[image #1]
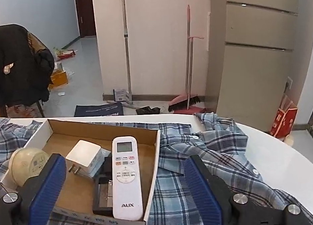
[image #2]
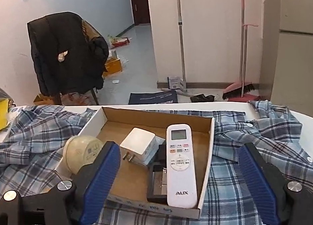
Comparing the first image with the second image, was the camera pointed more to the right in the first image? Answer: yes
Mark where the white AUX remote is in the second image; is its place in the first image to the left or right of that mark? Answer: left
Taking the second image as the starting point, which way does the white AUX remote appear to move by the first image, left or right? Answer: left
